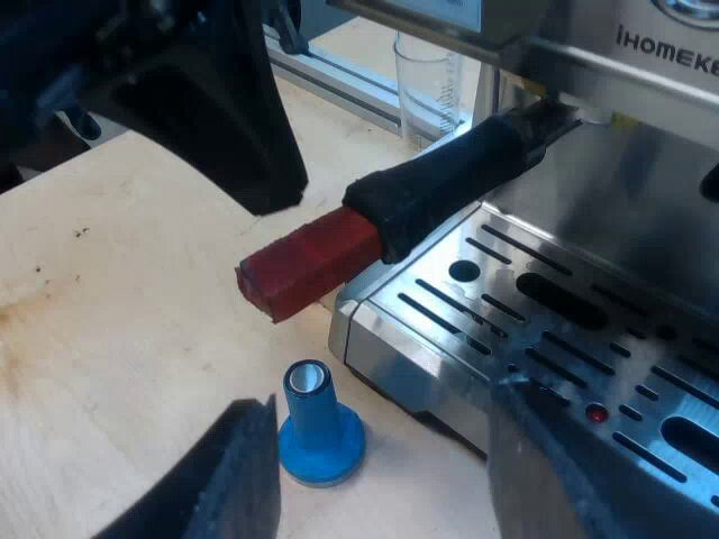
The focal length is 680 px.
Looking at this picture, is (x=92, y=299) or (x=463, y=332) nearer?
(x=463, y=332)

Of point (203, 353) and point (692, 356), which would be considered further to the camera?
point (203, 353)

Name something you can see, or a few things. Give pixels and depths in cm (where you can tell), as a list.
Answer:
- measuring glass (429,84)
- espresso machine (629,168): 36.2 cm
- holder (553,112): 27.5 cm

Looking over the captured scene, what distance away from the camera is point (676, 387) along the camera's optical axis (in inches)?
13.73

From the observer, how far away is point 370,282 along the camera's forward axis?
41.6 cm

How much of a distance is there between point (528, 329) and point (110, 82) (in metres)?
0.256

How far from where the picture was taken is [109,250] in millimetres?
537

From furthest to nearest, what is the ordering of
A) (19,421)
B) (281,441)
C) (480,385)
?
(19,421) > (281,441) > (480,385)

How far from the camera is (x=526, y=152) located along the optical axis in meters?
0.266

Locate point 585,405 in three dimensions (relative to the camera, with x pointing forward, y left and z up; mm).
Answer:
(344, -108, -62)

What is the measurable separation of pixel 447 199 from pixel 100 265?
0.362m

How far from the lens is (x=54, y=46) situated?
0.163 meters

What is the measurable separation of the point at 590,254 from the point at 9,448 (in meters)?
0.368

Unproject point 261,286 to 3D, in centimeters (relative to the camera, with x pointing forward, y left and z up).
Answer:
(22.3, 3.5, -0.2)

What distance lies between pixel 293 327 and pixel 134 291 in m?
0.127

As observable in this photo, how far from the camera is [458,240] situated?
433mm

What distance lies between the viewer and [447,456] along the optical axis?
0.392 meters

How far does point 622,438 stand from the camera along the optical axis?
0.330 m
